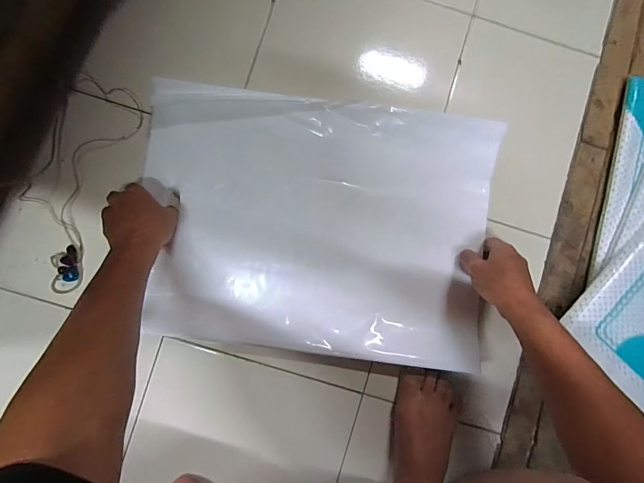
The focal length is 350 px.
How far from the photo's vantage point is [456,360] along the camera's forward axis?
48.2 cm

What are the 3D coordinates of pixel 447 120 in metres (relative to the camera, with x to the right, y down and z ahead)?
(0.174, -0.167, 0.481)

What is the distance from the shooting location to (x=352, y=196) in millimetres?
502

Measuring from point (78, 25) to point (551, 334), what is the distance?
2.213 ft

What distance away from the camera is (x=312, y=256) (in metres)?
0.50

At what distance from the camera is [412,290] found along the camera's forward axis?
50.5cm

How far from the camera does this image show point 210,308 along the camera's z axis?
484 millimetres

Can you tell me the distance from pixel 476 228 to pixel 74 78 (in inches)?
23.56

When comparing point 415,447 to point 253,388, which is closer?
point 415,447

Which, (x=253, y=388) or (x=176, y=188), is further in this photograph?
(x=253, y=388)

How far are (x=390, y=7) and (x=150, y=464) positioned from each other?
741mm

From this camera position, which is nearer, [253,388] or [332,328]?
[332,328]

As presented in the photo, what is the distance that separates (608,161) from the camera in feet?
1.72

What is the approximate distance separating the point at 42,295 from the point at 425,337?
0.53 m

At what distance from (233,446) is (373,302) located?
0.30m

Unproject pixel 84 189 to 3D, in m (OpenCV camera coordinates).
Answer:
(-0.335, -0.074, 0.498)

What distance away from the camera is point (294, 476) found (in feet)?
1.74

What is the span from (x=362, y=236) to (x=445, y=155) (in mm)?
160

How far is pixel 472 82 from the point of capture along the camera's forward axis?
1.752 ft

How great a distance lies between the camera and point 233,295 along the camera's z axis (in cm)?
48.9

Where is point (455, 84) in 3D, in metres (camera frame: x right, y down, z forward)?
(0.203, -0.239, 0.529)
